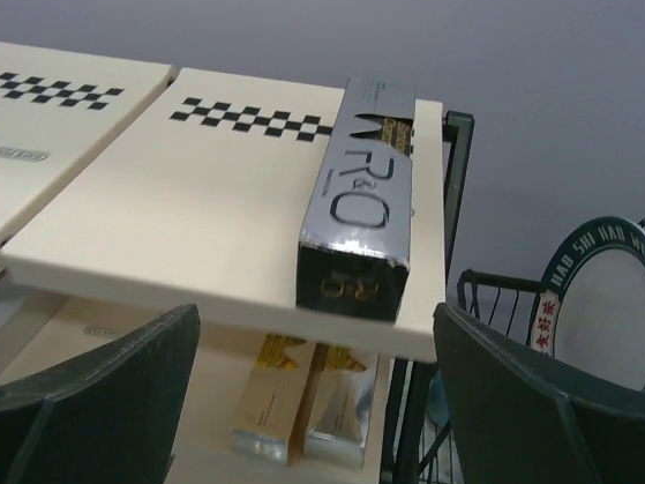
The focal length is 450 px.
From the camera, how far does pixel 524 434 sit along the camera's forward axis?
8.2cm

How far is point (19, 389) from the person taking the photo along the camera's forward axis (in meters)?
0.078

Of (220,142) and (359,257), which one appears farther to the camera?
(220,142)

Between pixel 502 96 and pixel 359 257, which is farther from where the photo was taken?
pixel 502 96

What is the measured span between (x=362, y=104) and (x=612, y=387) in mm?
235

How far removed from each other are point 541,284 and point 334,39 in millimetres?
332

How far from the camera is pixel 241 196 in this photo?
0.276 meters

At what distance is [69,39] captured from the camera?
1.592ft

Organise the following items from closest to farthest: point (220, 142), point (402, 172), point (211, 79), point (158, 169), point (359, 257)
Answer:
point (359, 257) < point (402, 172) < point (158, 169) < point (220, 142) < point (211, 79)

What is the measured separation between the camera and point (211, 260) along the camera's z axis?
9.18 inches

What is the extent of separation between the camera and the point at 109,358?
95 millimetres

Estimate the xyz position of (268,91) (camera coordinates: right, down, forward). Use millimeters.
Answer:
(-45, -125, 382)

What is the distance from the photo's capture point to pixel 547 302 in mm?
476

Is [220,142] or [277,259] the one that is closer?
[277,259]

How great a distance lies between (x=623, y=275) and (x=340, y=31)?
33.5 centimetres

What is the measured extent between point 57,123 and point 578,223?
52.5 cm

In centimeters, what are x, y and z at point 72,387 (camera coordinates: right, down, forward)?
(-4.5, 2.6, 7.9)

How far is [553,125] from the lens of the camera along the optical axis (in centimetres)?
45.4

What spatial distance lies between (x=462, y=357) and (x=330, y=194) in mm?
109

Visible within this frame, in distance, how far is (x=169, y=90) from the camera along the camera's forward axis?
14.71 inches

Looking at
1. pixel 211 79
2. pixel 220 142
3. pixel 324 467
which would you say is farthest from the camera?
pixel 211 79

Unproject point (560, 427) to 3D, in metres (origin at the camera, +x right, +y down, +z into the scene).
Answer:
(0.037, 0.029, 0.070)

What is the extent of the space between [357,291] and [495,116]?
1.121 feet
